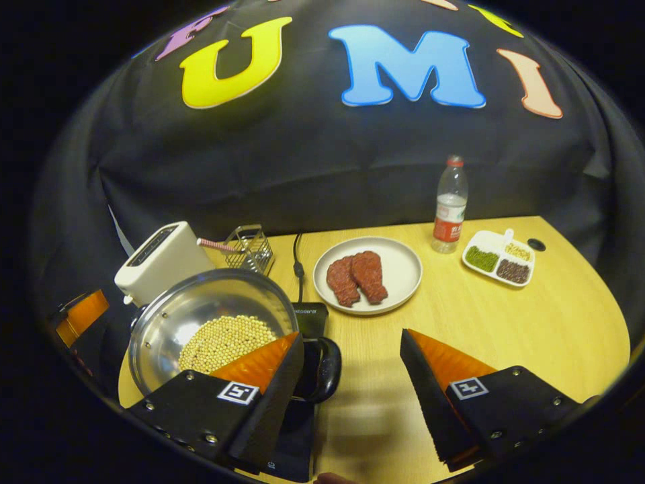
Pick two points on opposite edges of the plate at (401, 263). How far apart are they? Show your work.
Real size ≈ 20.8 cm
Opposite edges: (313, 275), (421, 275)
Size in pixels = 421 - 313 = 108 px
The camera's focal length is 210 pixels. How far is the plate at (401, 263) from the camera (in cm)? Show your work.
Depth = focal length * real size / size in pixels = 210 * 20.8 / 108 = 40.4 cm
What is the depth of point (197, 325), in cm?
23.2
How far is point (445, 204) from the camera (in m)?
0.391
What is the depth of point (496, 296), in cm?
32.7
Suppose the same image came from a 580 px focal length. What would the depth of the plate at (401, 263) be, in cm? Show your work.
Depth = focal length * real size / size in pixels = 580 * 20.8 / 108 = 111.7 cm
